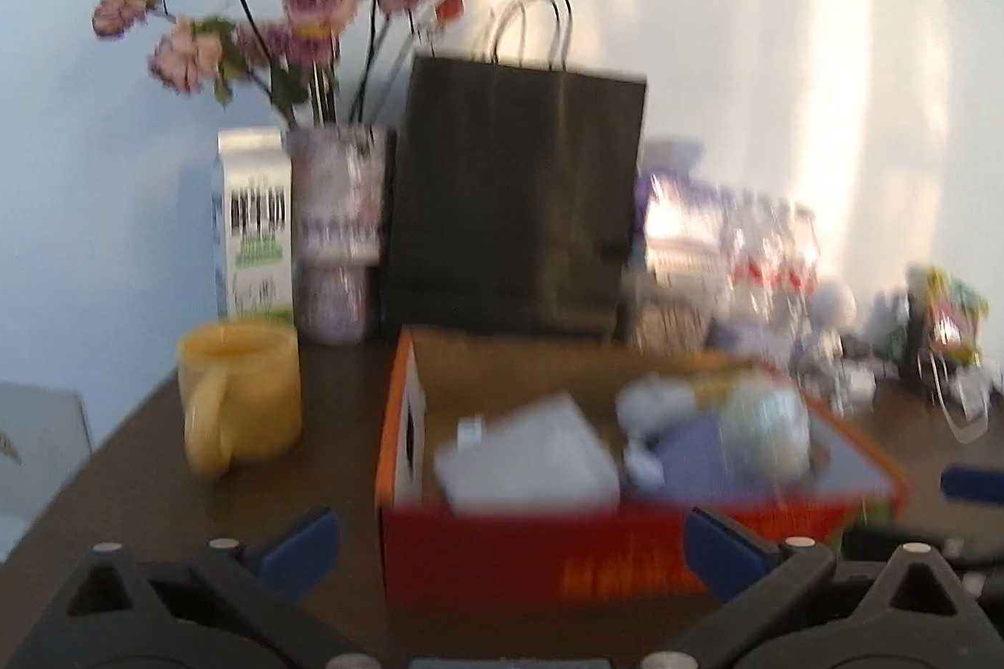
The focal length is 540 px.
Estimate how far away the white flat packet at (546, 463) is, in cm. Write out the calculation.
True size ≈ 9.1 cm
Opposite edges: (443, 493), (605, 446)
Apparent size = √((605 − 443)² + (493 − 446)²) = 169 px
Depth = focal length × true size ÷ apparent size = 540 × 9.1 ÷ 169 = 29.1 cm
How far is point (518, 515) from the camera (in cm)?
23.2
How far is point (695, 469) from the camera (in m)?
0.35
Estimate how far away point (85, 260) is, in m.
0.61
